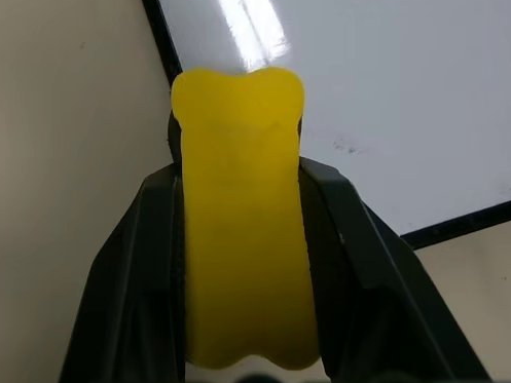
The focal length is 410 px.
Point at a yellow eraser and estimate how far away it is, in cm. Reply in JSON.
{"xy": [249, 284], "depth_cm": 7.5}
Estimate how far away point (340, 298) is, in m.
0.06
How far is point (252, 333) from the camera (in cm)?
7.3
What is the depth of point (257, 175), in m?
0.08
